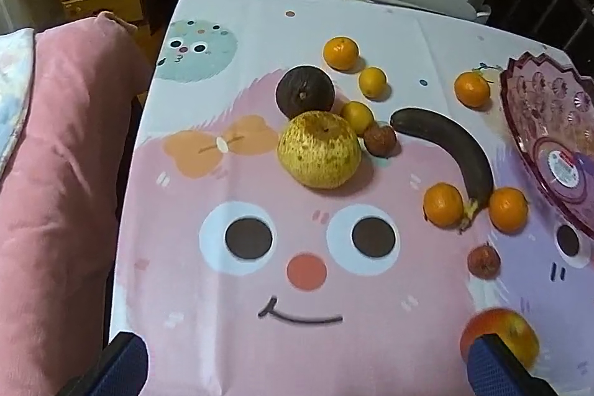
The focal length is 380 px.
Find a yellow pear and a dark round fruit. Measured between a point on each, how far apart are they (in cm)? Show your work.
Yellow pear: at (319, 148), depth ≈ 31.0 cm
Dark round fruit: at (306, 91), depth ≈ 32.3 cm
Offset in the image plane ≈ 5.6 cm
Depth offset = 32.3 - 31.0 = 1.3 cm
Total distance = √(offset in the image plane² + depth offset²) = √(5.6² + 1.3²) = 5.7 cm
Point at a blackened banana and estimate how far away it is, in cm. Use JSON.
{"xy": [452, 148], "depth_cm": 38.2}
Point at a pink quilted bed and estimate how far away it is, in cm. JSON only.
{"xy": [48, 221], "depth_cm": 46.6}
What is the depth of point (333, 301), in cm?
32.0
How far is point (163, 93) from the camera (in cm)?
38.7
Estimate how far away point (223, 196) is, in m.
0.35
